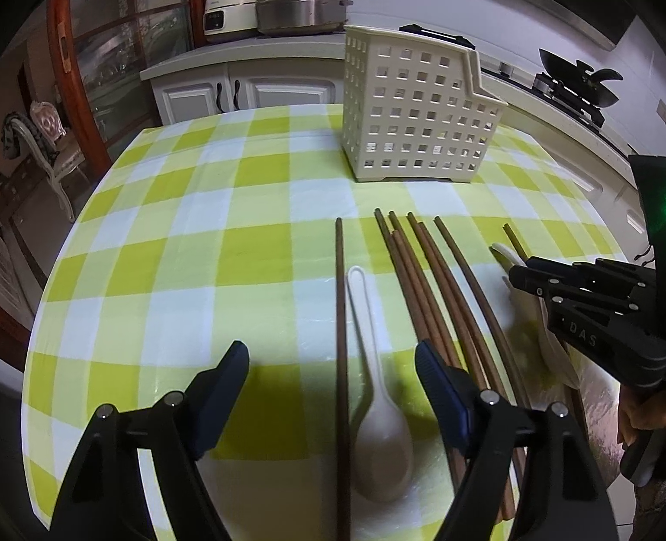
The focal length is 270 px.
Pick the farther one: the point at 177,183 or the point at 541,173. The point at 541,173.
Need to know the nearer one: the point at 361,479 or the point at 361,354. The point at 361,479.
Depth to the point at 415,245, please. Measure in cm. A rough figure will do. 21 centimetres.
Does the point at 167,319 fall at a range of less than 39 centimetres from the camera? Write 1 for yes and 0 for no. 1
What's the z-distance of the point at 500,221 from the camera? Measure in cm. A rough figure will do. 24 centimetres.
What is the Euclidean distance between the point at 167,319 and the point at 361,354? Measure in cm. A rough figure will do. 14 centimetres.
